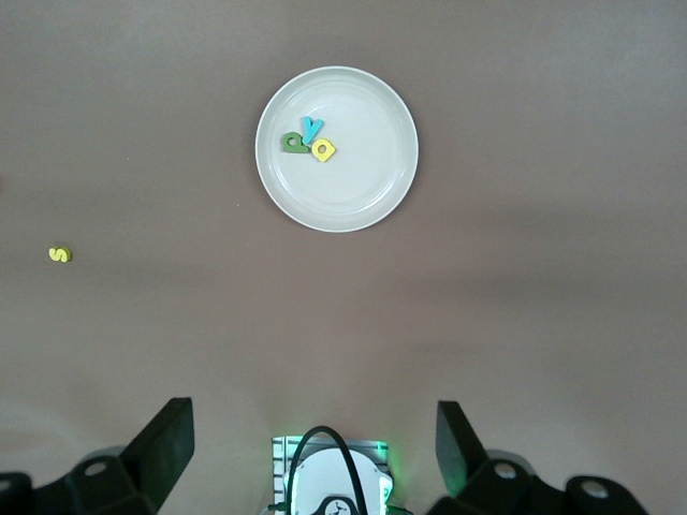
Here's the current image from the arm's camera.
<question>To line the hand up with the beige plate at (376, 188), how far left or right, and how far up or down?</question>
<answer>Right by 5.4 cm; up by 10.7 cm</answer>
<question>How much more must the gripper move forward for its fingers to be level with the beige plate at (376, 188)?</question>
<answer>39.1 cm</answer>
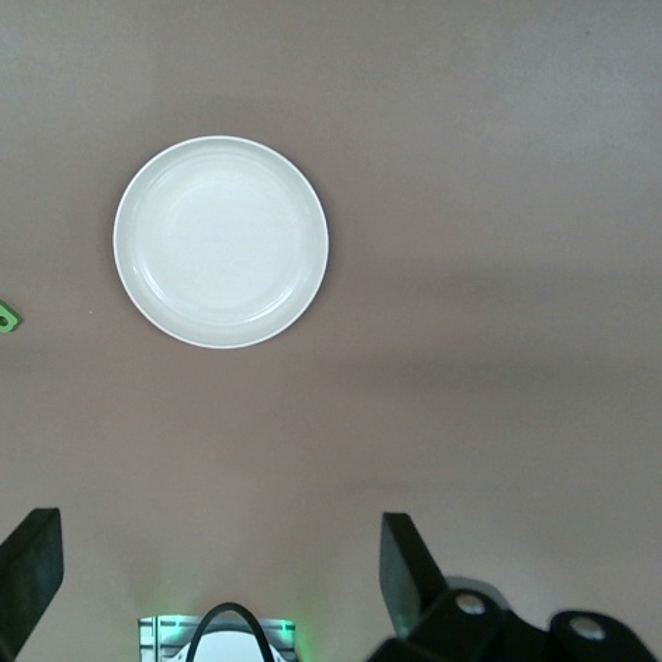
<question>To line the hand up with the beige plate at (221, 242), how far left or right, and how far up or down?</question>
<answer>Left by 2.5 cm; up by 9.8 cm</answer>
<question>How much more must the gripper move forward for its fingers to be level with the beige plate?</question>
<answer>37.3 cm</answer>
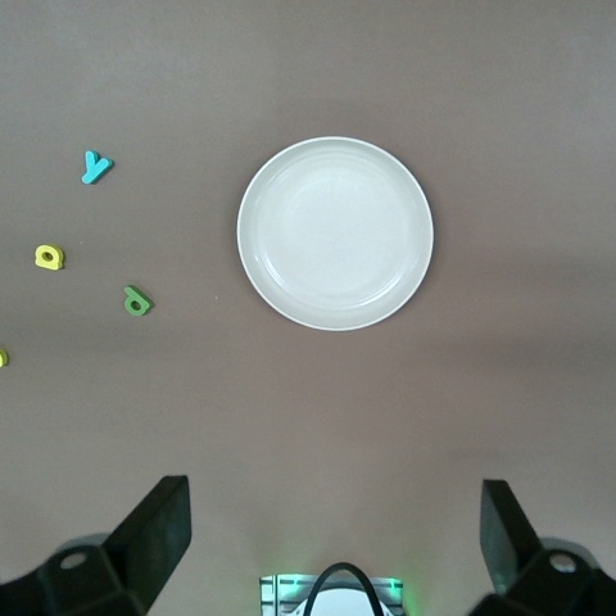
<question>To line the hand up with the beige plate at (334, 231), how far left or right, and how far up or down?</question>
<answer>Left by 2.6 cm; up by 10.0 cm</answer>
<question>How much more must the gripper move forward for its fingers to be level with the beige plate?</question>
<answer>37.3 cm</answer>
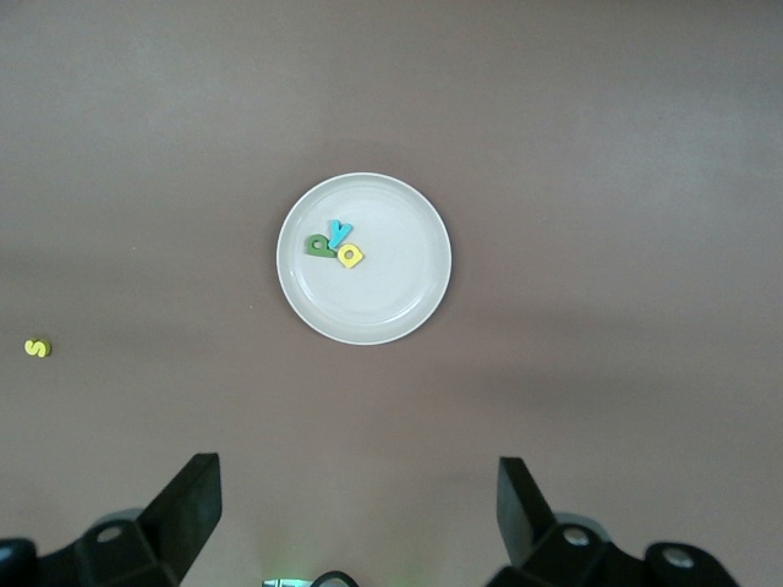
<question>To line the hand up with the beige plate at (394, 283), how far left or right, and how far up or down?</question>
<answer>Right by 1.5 cm; up by 2.7 cm</answer>
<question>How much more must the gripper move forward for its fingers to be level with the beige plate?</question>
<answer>40.9 cm</answer>
